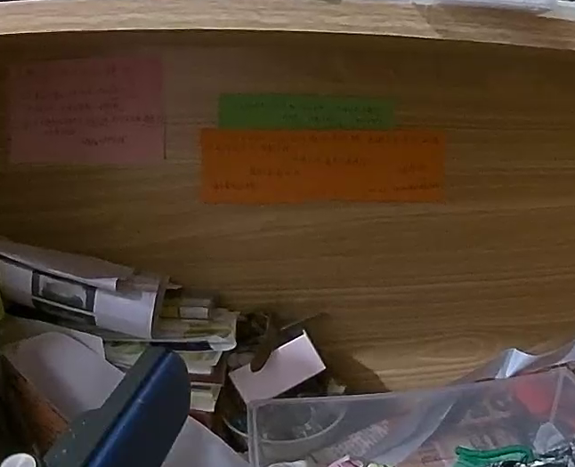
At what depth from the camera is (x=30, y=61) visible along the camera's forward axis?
16.26 inches

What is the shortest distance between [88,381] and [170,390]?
0.877ft

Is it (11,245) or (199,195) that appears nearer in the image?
(11,245)

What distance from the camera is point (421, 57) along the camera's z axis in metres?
0.422

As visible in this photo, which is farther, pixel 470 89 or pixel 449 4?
pixel 470 89

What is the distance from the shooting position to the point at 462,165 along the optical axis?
453 millimetres

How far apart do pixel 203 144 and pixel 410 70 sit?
0.181 metres

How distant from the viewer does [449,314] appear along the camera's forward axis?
49.5 cm

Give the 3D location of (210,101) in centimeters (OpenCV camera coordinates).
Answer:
(-6.5, -10.4, 43.1)

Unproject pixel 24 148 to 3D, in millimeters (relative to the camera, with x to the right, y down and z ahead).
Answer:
(-234, -68, 436)

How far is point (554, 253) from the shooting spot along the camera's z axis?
48.1cm

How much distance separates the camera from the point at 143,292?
1.159 ft

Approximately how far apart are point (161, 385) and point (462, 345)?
17.91 inches

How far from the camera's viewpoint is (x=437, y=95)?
433 mm

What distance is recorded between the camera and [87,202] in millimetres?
452

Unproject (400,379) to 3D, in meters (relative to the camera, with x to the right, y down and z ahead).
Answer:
(0.105, 0.143, 0.513)

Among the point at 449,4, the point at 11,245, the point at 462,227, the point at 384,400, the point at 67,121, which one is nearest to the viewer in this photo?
the point at 449,4

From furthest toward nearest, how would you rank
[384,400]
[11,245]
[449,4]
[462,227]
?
[462,227]
[384,400]
[11,245]
[449,4]

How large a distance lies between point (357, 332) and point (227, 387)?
13.6 centimetres

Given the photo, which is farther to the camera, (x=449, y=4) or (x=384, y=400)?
(x=384, y=400)

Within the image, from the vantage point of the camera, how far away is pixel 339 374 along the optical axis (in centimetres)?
50.6

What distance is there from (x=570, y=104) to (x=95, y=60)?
1.366ft

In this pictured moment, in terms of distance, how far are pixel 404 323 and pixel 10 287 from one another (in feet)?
1.117
